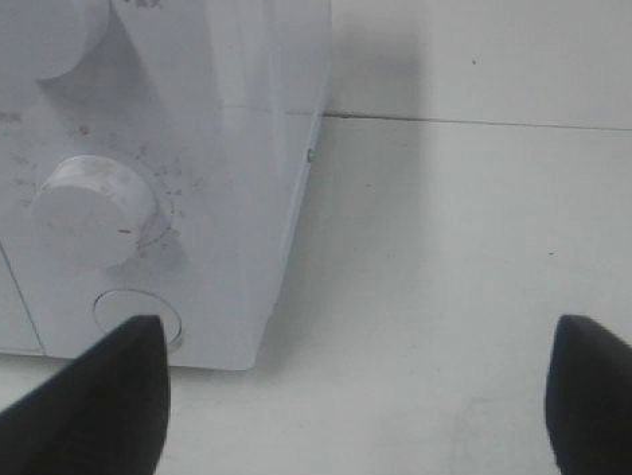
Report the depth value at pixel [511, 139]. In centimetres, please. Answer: 47.7 centimetres
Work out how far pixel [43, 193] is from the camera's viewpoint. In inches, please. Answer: 8.8 inches
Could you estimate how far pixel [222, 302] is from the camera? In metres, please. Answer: 0.273 metres
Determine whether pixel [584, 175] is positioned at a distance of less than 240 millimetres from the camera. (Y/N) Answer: N
